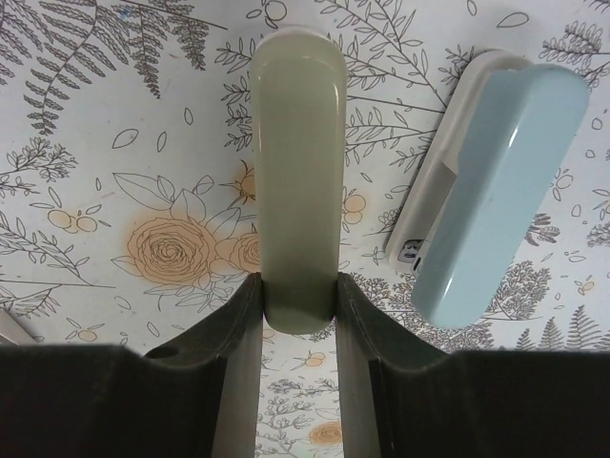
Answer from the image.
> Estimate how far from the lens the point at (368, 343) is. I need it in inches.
Around 3.1 inches
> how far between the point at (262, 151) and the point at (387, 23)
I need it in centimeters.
Around 6.8 centimeters
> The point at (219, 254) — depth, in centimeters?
Around 18.2 centimeters
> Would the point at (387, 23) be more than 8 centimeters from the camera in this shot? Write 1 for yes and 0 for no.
1
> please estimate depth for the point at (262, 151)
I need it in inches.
Around 4.4 inches
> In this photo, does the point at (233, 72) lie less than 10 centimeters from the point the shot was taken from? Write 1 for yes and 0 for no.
0
